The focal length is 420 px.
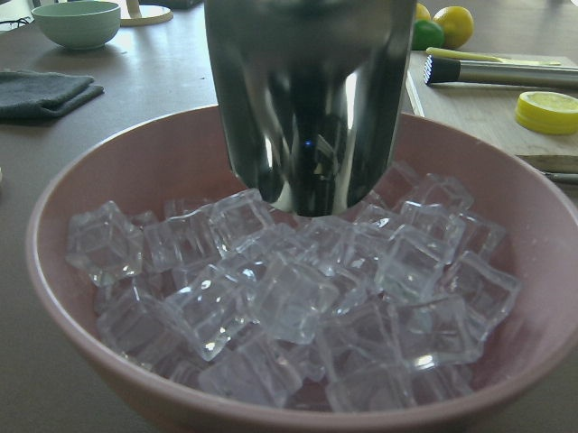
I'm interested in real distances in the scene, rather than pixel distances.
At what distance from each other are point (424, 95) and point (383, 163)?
13.44 inches

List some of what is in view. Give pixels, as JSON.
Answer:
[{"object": "ice", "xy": [289, 298]}]

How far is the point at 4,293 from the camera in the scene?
9.78 inches

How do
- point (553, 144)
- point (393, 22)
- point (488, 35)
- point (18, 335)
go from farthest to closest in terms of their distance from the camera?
1. point (488, 35)
2. point (553, 144)
3. point (18, 335)
4. point (393, 22)

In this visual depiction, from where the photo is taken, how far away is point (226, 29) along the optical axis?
147mm

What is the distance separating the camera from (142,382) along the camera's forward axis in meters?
0.091

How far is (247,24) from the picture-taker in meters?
0.142

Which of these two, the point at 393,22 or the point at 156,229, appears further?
the point at 156,229

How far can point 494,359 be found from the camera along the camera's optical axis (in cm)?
15.3

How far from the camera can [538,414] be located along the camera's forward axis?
191 millimetres

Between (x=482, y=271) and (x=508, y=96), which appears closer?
(x=482, y=271)

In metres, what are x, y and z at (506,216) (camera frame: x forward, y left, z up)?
(0.199, -0.103, 0.001)

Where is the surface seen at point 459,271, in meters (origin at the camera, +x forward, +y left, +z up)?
(0.174, -0.070, -0.022)

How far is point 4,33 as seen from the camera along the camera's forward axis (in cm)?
76.0

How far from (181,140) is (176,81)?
0.361 meters

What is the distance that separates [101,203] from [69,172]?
2.2cm

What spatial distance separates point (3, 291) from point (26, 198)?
0.107 m

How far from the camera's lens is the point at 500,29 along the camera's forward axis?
828 millimetres
